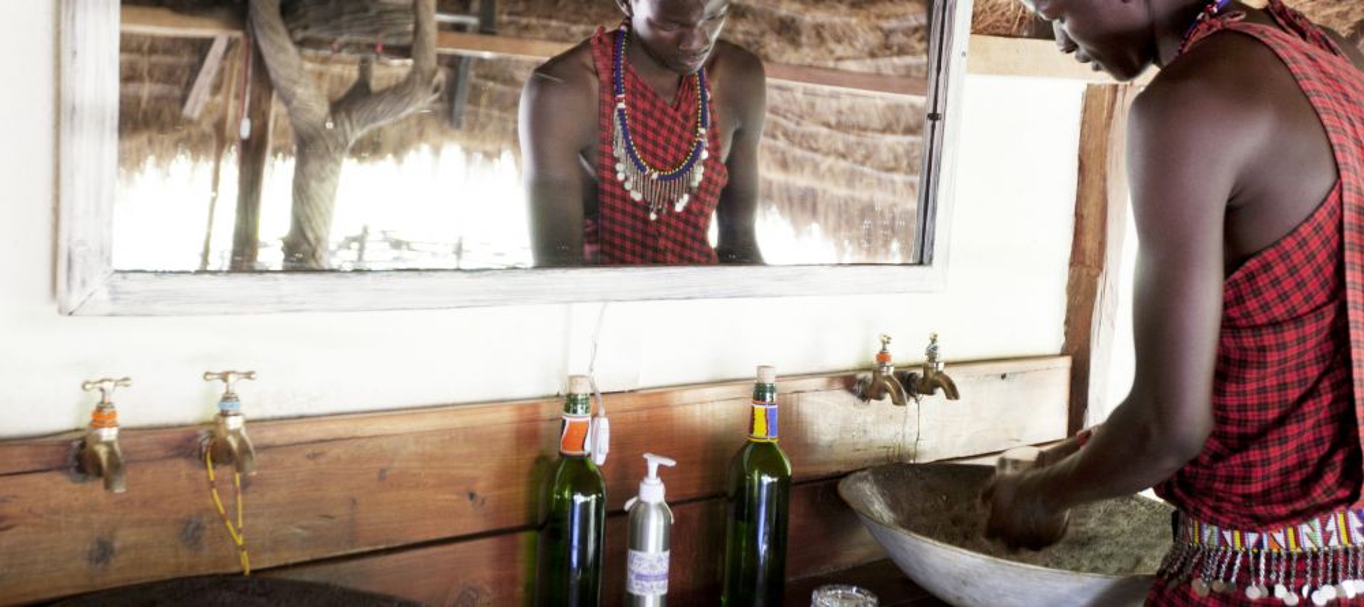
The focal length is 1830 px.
est. distance the white string @ [600, 415] to the surface at [18, 199]: 2.6 feet
which farther the brass tap @ [104, 437] or the wooden pole @ [1097, 243]: the wooden pole
the brass tap @ [104, 437] / the wooden pole @ [1097, 243] distance: 5.9 feet
the yellow cord depth from viewpoint: 7.5 feet
depth at the white string: 8.2 feet
the surface at [201, 124] range from camera: 7.2 feet
distance between the yellow cord @ [224, 513] and the surface at [1154, 127]: 4.1 feet
